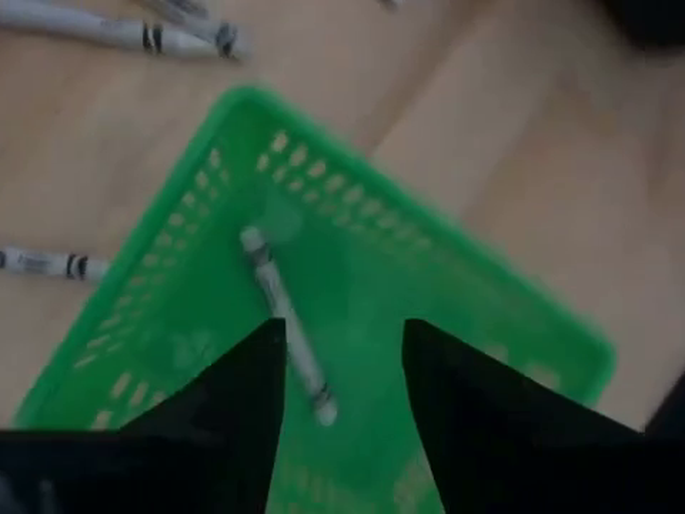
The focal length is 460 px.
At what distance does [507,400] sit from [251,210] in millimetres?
127

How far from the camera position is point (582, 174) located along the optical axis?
22.0 cm

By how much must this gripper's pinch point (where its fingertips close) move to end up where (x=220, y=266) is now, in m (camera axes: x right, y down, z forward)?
(-0.048, -0.017, 0.063)

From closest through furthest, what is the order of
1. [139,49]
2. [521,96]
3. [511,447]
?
[511,447] < [139,49] < [521,96]

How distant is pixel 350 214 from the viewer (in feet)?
0.607

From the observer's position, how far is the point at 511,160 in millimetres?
209

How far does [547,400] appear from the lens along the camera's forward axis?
0.069 meters

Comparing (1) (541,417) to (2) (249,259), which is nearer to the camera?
(1) (541,417)

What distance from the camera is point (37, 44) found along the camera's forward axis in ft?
0.501

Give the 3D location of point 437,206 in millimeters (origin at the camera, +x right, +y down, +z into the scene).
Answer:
(40, -22, 201)

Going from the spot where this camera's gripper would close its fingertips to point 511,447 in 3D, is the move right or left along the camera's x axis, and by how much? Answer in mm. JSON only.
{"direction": "right", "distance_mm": 21}

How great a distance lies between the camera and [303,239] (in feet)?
0.594

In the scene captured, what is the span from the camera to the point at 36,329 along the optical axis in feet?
0.523

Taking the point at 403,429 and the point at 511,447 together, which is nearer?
the point at 511,447

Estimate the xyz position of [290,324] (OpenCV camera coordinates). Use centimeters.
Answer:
(-2.1, 2.6, 17.8)

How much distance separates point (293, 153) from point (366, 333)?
7.8 centimetres

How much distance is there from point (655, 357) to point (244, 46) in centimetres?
24.1

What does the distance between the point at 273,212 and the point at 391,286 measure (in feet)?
0.189

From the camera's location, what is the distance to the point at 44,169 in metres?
0.156

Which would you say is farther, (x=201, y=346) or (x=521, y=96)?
(x=521, y=96)

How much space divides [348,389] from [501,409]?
132mm

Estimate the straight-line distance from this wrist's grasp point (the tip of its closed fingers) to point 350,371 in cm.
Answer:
8.6

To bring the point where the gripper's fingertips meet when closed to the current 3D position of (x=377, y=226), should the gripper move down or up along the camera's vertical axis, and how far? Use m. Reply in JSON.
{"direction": "up", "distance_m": 0.032}

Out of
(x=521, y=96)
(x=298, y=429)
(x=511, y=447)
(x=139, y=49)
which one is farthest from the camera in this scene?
(x=521, y=96)

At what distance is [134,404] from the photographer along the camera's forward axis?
0.167 meters

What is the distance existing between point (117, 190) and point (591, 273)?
0.692 ft

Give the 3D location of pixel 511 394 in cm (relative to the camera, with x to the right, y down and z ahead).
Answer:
(2.5, 2.1, 7.1)
